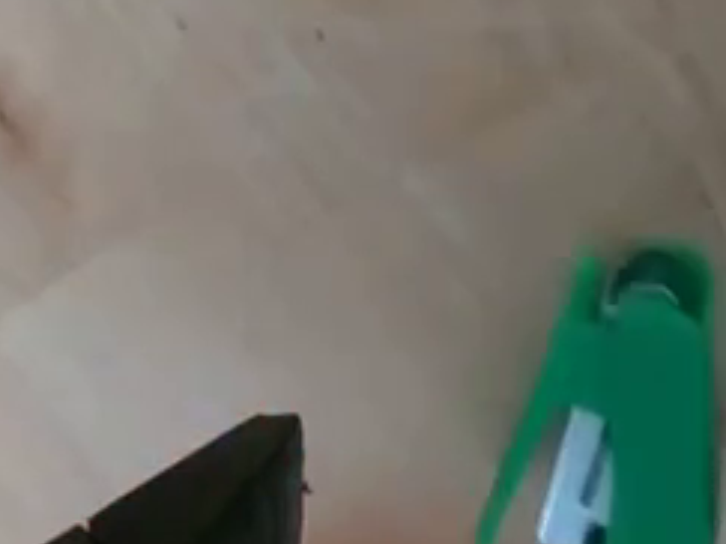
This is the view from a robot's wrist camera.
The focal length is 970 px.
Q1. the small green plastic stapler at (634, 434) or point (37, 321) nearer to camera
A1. It's the small green plastic stapler at (634, 434).

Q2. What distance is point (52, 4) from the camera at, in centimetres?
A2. Looks like 11.7 centimetres.

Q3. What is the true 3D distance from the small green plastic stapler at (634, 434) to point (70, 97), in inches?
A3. Looks like 3.1 inches.

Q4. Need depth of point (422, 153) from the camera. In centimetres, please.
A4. Estimated at 11.1 centimetres.

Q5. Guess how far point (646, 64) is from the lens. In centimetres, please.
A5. The depth is 9.9 centimetres.

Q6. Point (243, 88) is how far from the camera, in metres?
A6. The camera is 0.114 metres from point (243, 88).

